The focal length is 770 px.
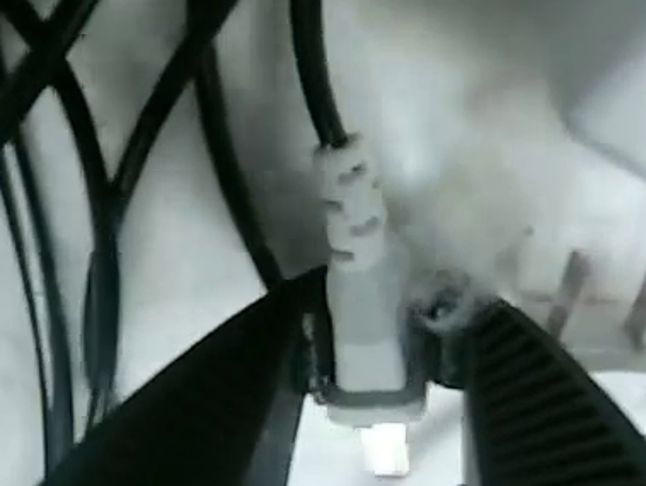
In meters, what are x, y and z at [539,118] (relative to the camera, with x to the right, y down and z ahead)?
(0.030, -0.017, 0.105)

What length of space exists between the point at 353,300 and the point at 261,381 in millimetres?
16

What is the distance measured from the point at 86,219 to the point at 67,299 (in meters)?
0.02

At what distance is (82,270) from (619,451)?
84mm

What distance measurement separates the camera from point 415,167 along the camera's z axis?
0.11 m

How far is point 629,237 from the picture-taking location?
4.46 inches

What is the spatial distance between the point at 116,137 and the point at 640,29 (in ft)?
0.24

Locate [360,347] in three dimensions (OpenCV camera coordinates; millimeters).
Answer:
(5, 15, 111)

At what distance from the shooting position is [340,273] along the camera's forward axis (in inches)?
4.15

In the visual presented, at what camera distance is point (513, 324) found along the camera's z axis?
0.361ft

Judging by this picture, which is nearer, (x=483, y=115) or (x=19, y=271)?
(x=483, y=115)

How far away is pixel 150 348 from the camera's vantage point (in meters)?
0.13

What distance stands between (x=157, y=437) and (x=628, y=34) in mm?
70

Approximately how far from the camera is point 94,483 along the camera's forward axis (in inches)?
3.58

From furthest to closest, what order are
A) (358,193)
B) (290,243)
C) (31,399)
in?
(31,399) → (290,243) → (358,193)

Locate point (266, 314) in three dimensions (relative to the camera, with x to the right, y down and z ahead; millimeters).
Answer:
(-8, 10, 114)

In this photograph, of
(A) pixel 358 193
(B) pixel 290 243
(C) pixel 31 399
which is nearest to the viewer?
(A) pixel 358 193

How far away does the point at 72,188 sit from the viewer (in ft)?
0.39

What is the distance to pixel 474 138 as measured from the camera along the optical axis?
0.11 metres

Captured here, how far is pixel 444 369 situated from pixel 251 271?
0.03 m

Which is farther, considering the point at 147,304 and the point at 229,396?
the point at 147,304

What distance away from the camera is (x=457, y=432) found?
13.7 cm
